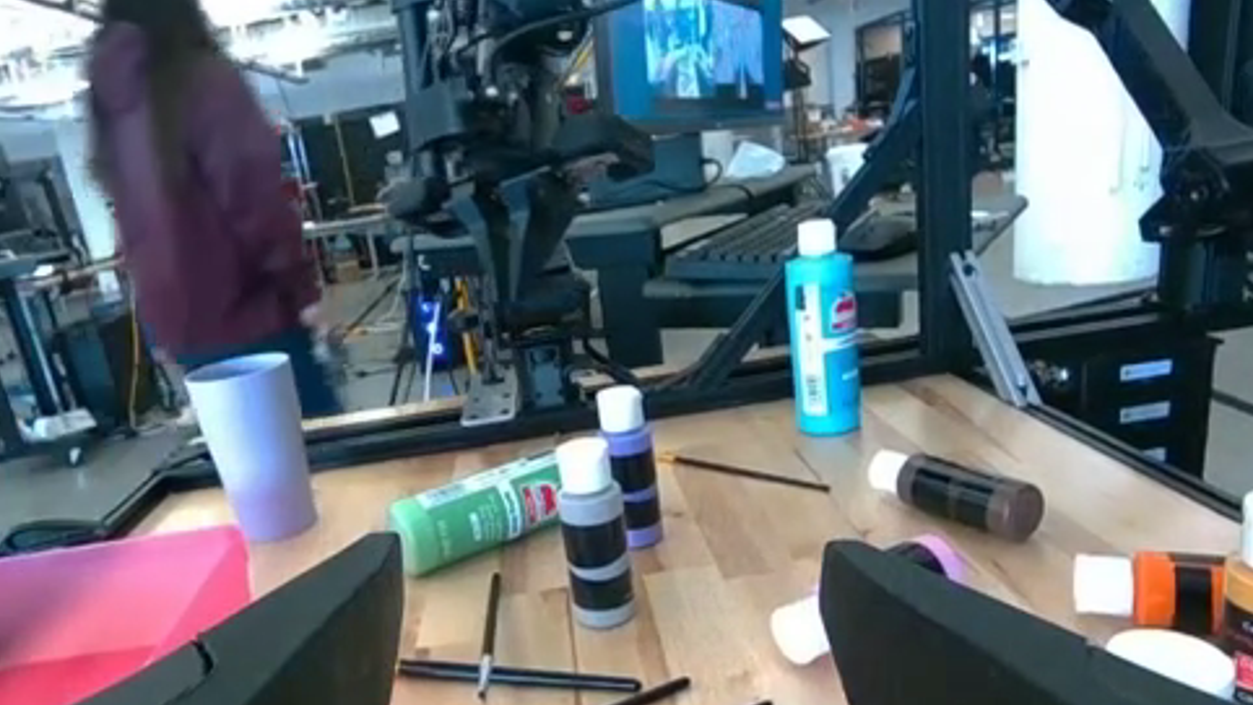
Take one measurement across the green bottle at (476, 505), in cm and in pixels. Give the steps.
Real size ≈ 4.6 cm
Edges: (467, 479), (491, 548)
Size in pixels = √((491 - 467)² + (548 - 479)²) = 73 px
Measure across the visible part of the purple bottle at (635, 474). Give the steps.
Real size ≈ 9.9 cm
Edges: (616, 389), (652, 543)
Size in pixels = √((652 - 616)² + (543 - 389)²) = 158 px
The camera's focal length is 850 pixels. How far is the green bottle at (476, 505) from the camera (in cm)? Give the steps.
Distance from the camera = focal length · real size / size in pixels = 850 · 4.6 / 73 = 53.6 cm
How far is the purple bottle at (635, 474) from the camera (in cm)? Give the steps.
Distance from the camera = focal length · real size / size in pixels = 850 · 9.9 / 158 = 53.3 cm
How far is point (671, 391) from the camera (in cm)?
72.3
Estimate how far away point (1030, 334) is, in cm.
69.3
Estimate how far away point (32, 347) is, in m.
3.461
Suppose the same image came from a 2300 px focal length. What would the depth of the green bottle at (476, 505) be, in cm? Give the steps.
Distance from the camera = focal length · real size / size in pixels = 2300 · 4.6 / 73 = 144.9 cm
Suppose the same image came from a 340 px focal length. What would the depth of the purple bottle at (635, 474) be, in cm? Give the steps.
Distance from the camera = focal length · real size / size in pixels = 340 · 9.9 / 158 = 21.3 cm
